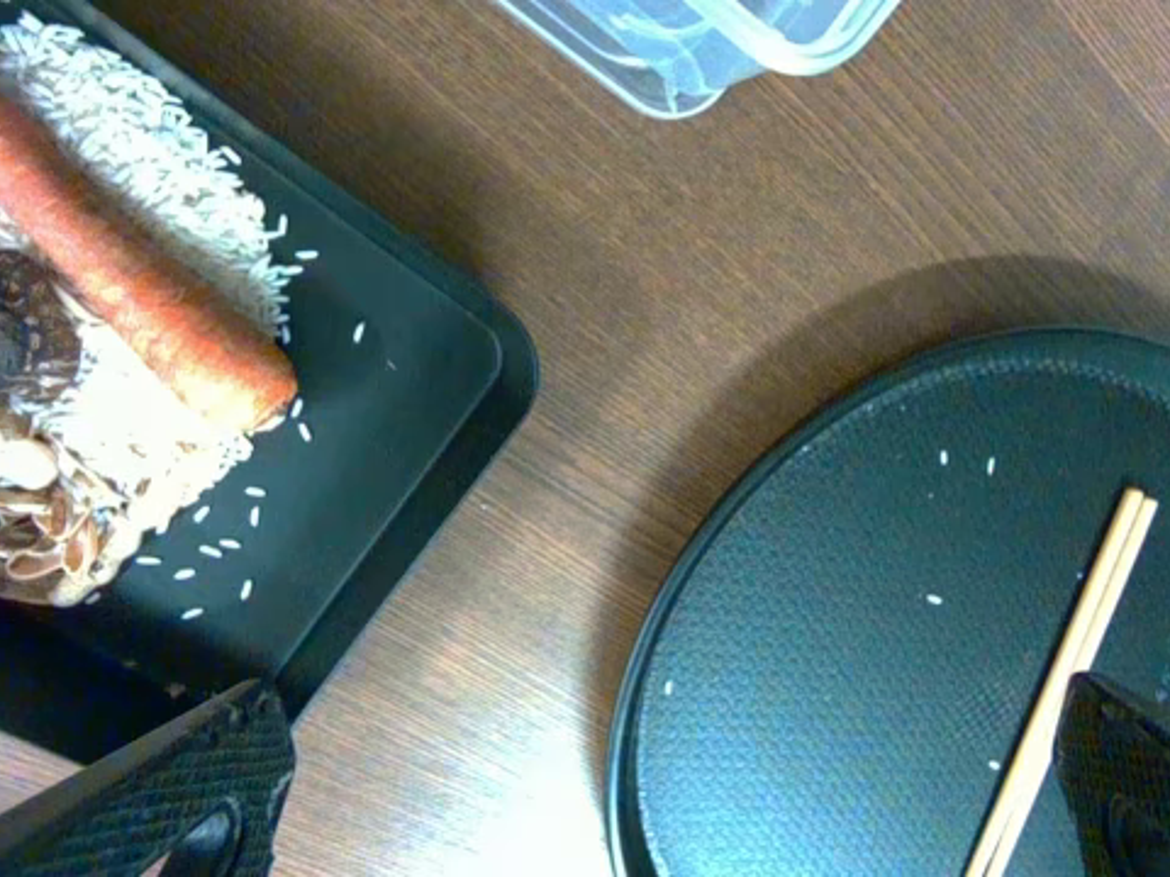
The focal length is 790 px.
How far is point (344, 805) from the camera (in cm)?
30.4
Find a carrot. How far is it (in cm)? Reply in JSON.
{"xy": [215, 356], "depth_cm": 22.7}
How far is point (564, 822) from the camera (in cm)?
32.9
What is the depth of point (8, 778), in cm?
27.1
